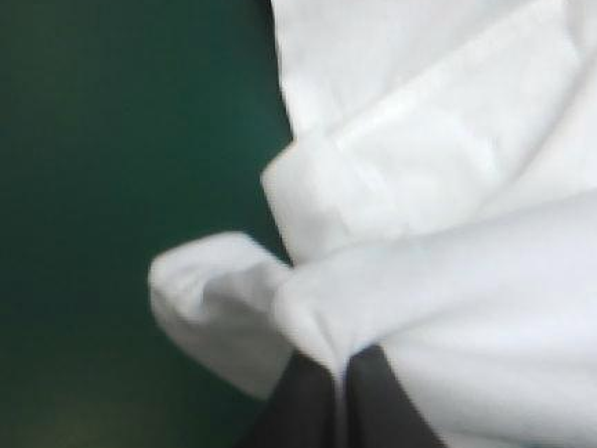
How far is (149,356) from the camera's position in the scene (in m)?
0.279

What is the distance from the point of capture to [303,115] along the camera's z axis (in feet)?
0.893

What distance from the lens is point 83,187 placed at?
0.953 feet

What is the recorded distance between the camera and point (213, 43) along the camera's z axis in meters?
0.293

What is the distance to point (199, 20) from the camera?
0.966 feet

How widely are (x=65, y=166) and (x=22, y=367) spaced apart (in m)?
0.083

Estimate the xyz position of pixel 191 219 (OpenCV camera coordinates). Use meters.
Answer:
(-0.044, -0.002, 0.284)

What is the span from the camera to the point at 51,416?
0.919 feet

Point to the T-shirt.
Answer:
(564, 263)

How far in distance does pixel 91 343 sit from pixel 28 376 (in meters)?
0.029

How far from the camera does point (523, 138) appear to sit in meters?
0.259

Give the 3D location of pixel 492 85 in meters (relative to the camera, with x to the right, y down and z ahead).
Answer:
(0.077, -0.055, 0.268)

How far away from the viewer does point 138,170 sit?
289 millimetres

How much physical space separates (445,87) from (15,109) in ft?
0.596

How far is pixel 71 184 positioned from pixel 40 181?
1.3 centimetres
